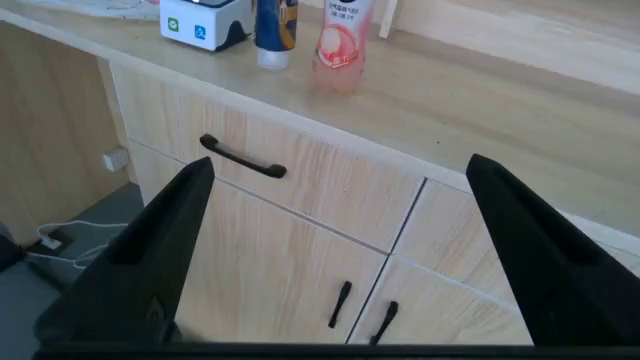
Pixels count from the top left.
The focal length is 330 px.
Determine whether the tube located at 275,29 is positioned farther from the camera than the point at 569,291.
yes
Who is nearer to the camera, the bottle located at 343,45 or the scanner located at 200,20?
bottle
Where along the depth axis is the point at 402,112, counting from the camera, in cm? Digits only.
40.8
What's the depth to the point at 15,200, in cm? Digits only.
113.9
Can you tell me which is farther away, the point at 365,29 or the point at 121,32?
point at 121,32
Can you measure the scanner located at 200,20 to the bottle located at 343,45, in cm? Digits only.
21.5
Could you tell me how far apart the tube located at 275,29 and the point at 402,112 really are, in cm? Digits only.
19.4
